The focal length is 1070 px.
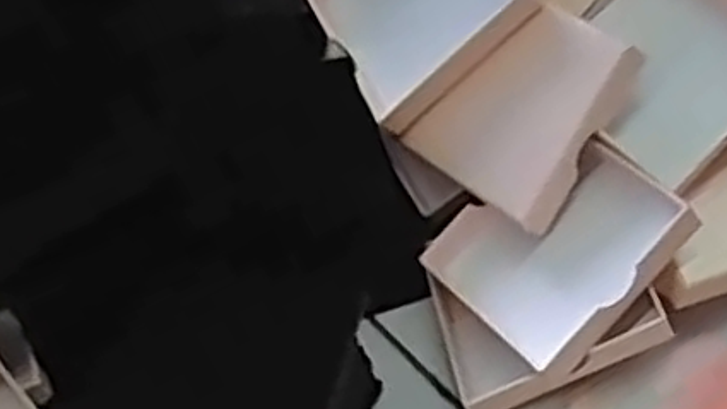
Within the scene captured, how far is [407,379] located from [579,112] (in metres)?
0.119

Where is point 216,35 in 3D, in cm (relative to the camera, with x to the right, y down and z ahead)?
(-5.6, -6.6, 44.2)

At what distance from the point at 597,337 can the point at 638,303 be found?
0.065 feet

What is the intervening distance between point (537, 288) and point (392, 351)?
0.062 m

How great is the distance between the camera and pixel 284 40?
1.466 feet

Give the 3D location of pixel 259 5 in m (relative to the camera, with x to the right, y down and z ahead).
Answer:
(-0.041, -0.081, 0.461)

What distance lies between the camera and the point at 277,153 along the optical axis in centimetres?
42.0

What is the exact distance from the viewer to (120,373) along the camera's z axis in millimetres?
370

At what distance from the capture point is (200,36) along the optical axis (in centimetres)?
44.3

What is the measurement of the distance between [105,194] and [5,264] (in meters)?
0.040

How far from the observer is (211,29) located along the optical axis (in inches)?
17.53

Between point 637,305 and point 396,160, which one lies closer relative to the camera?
point 637,305

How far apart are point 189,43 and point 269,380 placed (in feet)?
0.508

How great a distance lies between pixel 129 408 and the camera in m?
0.353

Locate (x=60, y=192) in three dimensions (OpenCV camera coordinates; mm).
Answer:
(-103, -4, 401)

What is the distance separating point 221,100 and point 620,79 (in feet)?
0.495

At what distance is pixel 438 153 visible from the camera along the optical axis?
1.395 feet

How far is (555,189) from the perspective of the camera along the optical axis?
1.294ft

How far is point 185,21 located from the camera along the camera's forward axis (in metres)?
0.457
